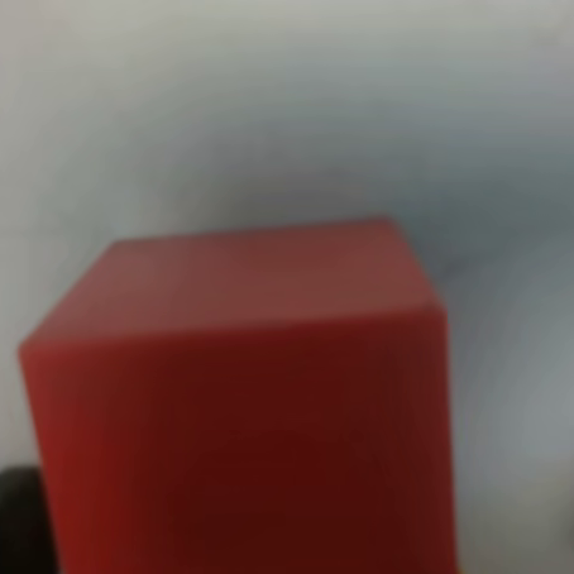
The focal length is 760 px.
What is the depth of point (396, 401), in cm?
7.4
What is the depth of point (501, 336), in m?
0.115
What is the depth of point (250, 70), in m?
0.101
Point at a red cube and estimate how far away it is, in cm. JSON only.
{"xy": [249, 419], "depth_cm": 7.4}
